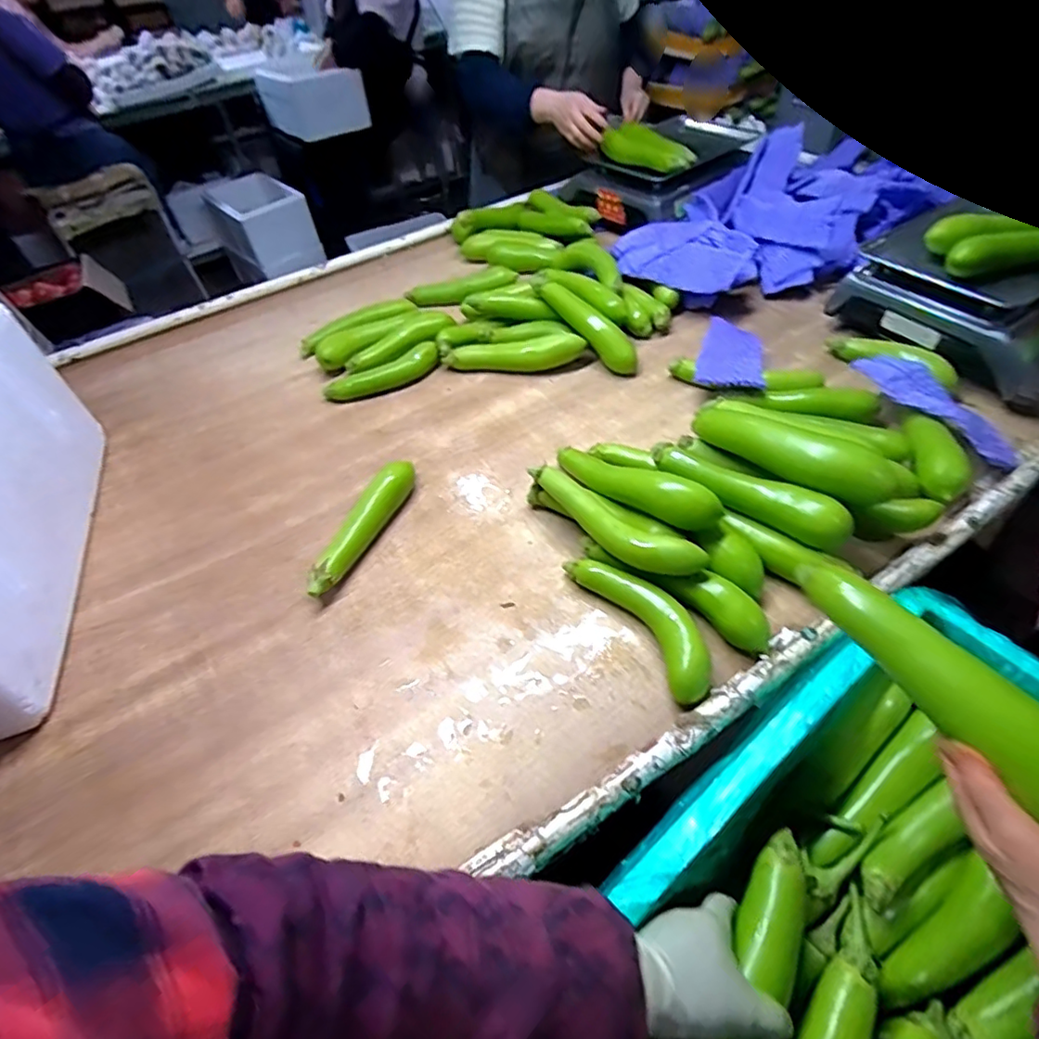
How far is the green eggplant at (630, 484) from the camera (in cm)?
68.1
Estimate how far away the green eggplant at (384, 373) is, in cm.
95.4
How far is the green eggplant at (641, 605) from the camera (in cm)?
61.1
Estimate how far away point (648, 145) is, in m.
1.116
